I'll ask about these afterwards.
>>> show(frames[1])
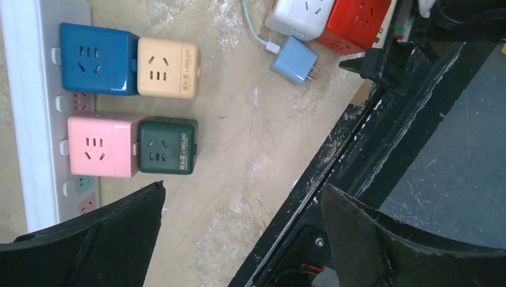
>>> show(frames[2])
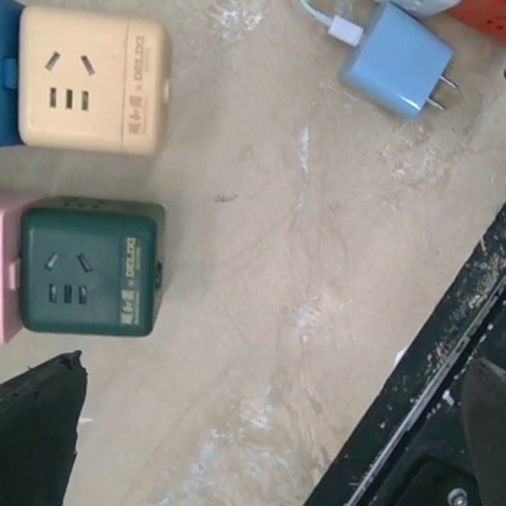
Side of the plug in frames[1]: left.
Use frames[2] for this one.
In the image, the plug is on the left.
